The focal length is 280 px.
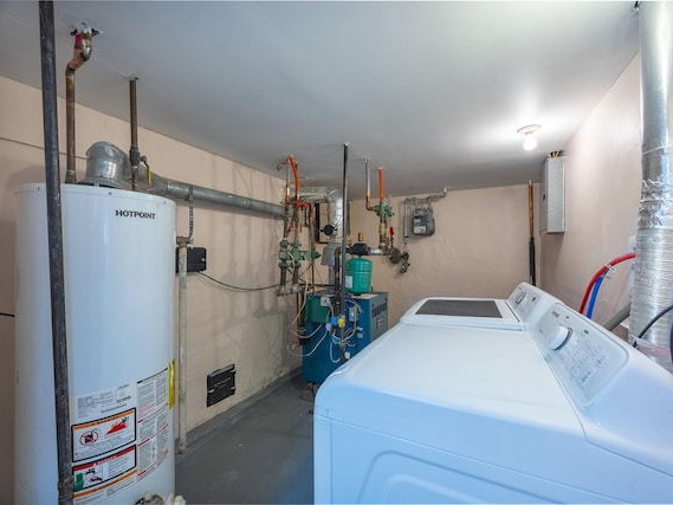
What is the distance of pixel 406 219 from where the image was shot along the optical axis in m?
3.74

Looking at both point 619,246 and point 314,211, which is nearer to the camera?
point 619,246

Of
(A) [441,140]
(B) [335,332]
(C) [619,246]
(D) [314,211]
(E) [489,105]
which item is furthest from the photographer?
(D) [314,211]

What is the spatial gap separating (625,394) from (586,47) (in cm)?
122

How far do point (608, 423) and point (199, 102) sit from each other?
6.17 ft

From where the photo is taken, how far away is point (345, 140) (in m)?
1.94

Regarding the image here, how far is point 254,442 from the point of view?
1966mm

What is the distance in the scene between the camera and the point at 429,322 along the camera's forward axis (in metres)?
1.32

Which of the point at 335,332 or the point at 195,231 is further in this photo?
the point at 335,332

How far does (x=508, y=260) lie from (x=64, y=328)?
368 cm

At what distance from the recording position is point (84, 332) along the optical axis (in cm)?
89

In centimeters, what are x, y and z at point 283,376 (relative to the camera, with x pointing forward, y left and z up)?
(291, 54, -127)

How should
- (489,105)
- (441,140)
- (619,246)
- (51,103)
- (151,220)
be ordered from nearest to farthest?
(51,103) → (151,220) → (619,246) → (489,105) → (441,140)

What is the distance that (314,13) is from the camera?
0.91m

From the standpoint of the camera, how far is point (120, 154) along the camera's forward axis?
116cm

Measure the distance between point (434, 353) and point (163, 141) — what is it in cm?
202

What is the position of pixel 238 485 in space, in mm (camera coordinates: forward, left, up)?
(1612, 550, -1317)

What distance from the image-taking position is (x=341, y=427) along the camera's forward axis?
72 cm

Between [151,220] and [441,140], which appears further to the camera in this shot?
[441,140]

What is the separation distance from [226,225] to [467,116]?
6.16ft

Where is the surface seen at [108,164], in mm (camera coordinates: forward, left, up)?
(1079, 848, 327)

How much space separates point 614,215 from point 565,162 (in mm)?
944

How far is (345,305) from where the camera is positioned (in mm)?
2416
